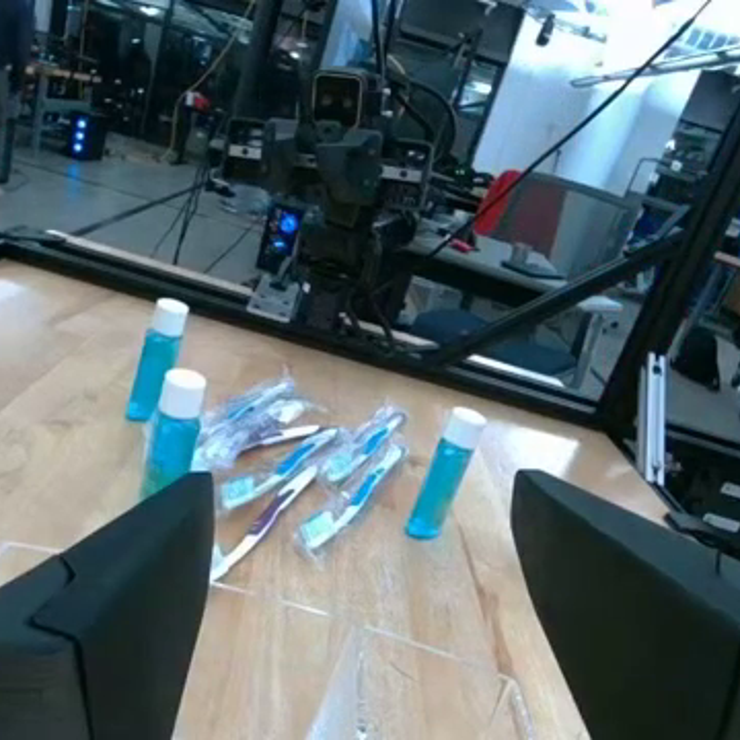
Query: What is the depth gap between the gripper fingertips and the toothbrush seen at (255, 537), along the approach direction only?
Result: 25 centimetres
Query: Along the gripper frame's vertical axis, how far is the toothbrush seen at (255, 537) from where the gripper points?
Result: 17 centimetres down
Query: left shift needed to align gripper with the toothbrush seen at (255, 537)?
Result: yes
